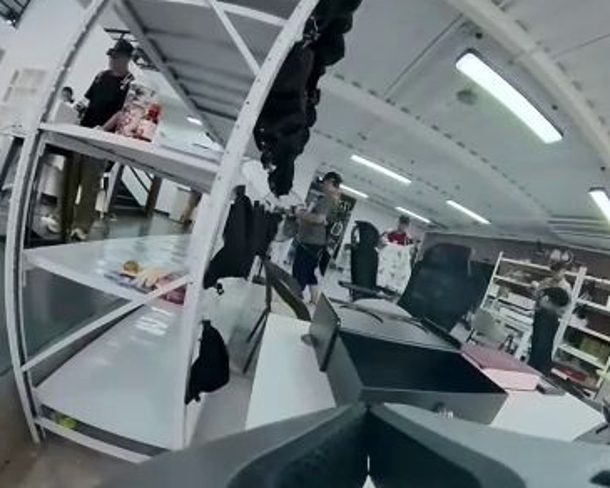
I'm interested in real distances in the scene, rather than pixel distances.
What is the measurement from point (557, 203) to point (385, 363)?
4732mm

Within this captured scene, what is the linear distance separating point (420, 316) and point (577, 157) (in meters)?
2.902

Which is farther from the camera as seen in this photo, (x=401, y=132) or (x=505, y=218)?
(x=505, y=218)

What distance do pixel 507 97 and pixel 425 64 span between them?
2.964 feet

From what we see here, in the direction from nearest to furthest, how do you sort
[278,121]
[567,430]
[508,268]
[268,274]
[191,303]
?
[567,430] < [191,303] < [278,121] < [268,274] < [508,268]

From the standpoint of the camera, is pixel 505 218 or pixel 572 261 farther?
pixel 505 218

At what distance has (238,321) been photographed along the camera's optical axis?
2.204m

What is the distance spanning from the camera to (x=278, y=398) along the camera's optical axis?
242 millimetres

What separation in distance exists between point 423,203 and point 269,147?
175.80 inches

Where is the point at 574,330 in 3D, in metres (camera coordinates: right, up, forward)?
(4.154, -1.225, 2.399)

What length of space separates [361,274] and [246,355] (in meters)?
0.985

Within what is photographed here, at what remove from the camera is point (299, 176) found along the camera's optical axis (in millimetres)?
5157

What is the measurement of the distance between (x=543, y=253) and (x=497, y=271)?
0.954 m

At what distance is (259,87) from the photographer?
0.548 meters

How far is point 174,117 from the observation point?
14.720ft

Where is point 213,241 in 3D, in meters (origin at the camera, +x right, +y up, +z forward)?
(-0.208, 0.008, 0.578)

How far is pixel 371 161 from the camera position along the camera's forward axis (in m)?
4.438

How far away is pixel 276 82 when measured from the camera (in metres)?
0.587

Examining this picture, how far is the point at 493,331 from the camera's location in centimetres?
204.3

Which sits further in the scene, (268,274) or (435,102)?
(435,102)

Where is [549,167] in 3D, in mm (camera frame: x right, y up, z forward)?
(3073, 1149, 2335)

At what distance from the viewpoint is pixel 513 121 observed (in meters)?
2.069

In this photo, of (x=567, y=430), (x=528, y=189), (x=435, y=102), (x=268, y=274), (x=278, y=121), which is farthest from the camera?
(x=528, y=189)
